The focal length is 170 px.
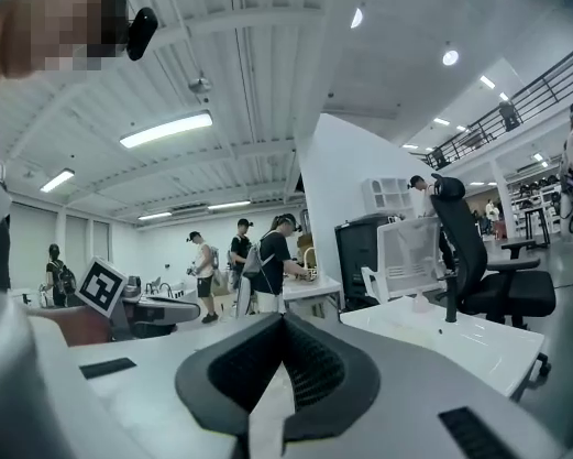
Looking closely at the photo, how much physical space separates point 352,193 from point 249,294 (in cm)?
257.9

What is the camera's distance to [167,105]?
1.43 metres

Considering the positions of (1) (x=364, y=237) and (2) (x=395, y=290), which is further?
(1) (x=364, y=237)

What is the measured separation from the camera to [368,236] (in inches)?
62.01

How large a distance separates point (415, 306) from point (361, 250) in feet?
3.52

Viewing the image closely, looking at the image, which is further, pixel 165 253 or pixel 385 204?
pixel 165 253

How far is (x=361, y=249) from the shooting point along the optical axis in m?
1.66

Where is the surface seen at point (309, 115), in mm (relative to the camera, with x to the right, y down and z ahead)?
(291, -1416, 1837)

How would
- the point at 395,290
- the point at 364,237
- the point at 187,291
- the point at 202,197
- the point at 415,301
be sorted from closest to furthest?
1. the point at 415,301
2. the point at 395,290
3. the point at 364,237
4. the point at 187,291
5. the point at 202,197

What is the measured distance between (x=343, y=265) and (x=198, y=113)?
233.9 cm

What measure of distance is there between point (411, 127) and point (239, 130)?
22.274 feet

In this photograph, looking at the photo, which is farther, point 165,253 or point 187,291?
point 165,253

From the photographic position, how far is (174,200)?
4.08 meters

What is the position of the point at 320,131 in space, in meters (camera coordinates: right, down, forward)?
(0.717, -2.046, 3.188)

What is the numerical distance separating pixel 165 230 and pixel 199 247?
233.5 cm

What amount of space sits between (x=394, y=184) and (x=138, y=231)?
23.050ft

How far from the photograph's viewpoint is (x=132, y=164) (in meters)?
2.25

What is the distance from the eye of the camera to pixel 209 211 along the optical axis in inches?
180.39

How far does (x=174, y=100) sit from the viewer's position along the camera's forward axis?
141.0cm

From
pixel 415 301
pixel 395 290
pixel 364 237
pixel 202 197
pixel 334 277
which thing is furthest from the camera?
pixel 202 197

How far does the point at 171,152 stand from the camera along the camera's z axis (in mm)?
2318

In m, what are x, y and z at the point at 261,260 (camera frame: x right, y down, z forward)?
(-0.243, 0.296, 1.576)

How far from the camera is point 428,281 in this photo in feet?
2.97
